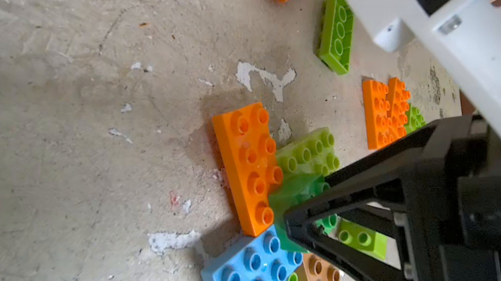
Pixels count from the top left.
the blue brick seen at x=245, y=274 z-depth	6.9in.
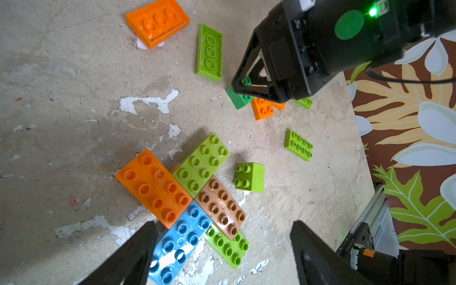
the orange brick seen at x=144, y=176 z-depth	5.4in.
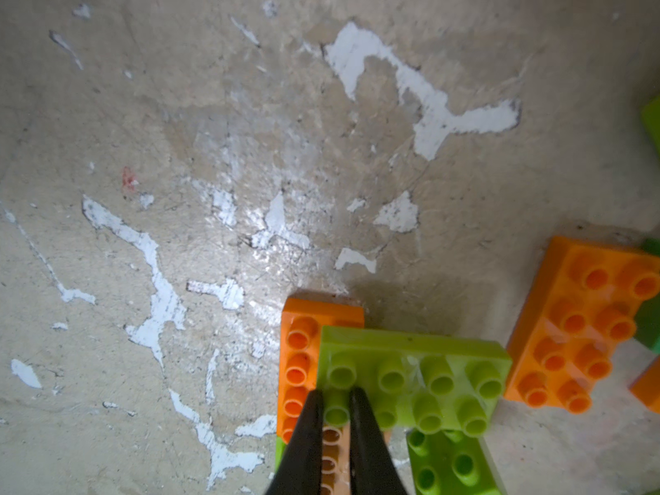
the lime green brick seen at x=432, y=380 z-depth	3.5in.
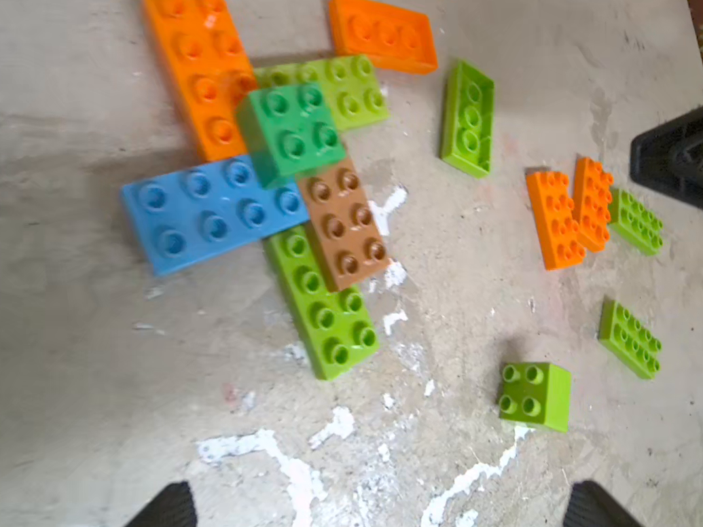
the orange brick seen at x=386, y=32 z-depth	10.0in.
